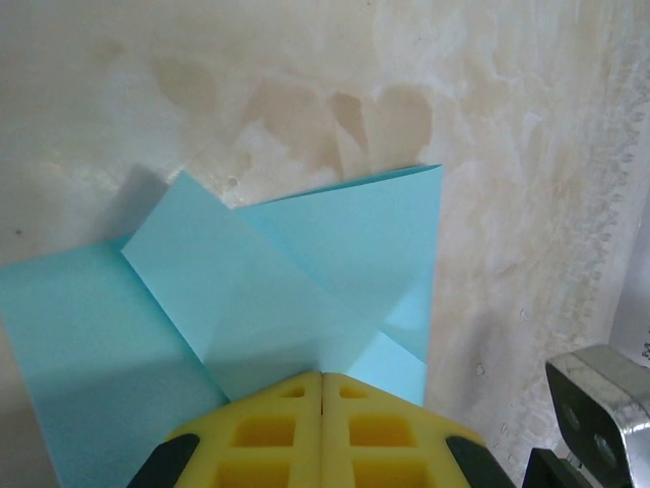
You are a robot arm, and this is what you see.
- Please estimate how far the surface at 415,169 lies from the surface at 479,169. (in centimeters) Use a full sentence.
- The Euclidean distance from the surface at 415,169 to the surface at 479,169 measures 4.1 cm.
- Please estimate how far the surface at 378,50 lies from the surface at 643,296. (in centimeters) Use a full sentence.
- The Euclidean distance from the surface at 378,50 to the surface at 643,296 measures 66.9 cm.
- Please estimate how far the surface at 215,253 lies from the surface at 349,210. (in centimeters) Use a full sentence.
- The Euclidean distance from the surface at 215,253 to the surface at 349,210 measures 3.4 cm.
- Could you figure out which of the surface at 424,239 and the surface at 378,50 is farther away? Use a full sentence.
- Between the surface at 424,239 and the surface at 378,50, the more distant from the lens is the surface at 424,239.
